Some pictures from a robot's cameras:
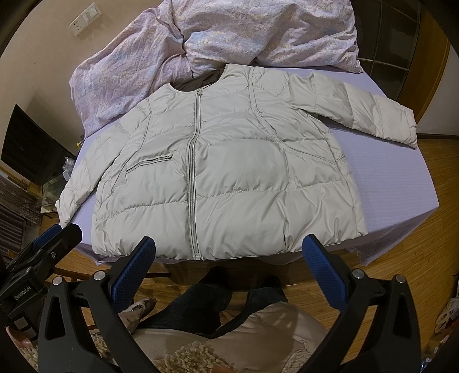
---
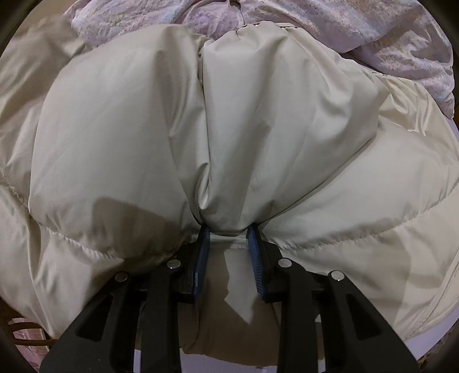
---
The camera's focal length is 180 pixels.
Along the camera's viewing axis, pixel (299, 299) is 5.3 cm out.
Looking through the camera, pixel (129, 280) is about 6.2 cm away.
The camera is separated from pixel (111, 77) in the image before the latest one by 44.8 cm.
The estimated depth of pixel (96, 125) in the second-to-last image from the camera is 58.4 cm.
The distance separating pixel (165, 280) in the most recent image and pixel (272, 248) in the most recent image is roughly 5.8 cm.
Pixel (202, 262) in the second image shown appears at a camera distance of 8.9 cm.
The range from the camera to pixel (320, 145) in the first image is 32.9 cm.
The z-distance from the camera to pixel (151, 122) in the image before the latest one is 46.7 cm.
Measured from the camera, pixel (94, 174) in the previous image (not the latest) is 46.6 cm away.
